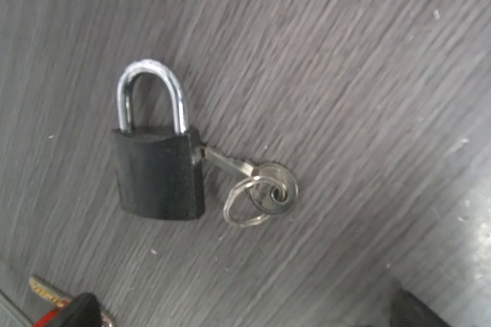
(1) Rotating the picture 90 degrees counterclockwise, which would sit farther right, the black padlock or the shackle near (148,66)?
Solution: the black padlock
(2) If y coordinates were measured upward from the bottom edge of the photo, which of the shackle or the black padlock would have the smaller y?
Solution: the black padlock
